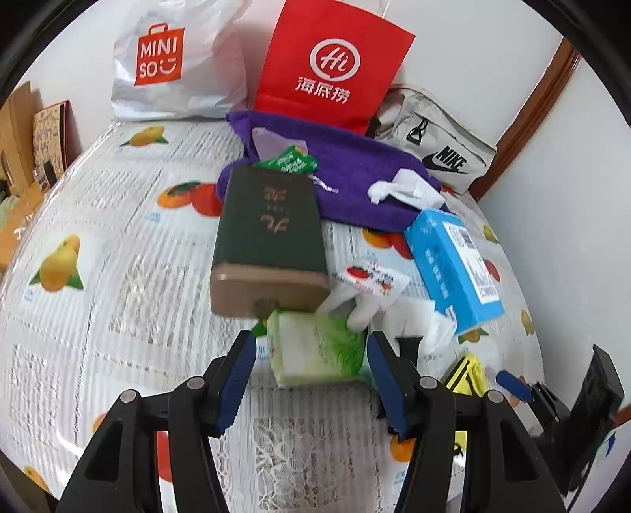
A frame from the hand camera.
1. Looking at this photo, what's the depth of the red paper bag at pixel <331, 67>?
I'd say 12 inches.
2. Who is nearer to the camera, the spot at <243, 132> or the dark green box at pixel <268, 236>?
I'd say the dark green box at pixel <268, 236>.
3. Which one is less deep in the scene, the grey Nike pouch at pixel <437, 150> or the fruit-print bed cover at pixel <118, 244>?
Should be the fruit-print bed cover.
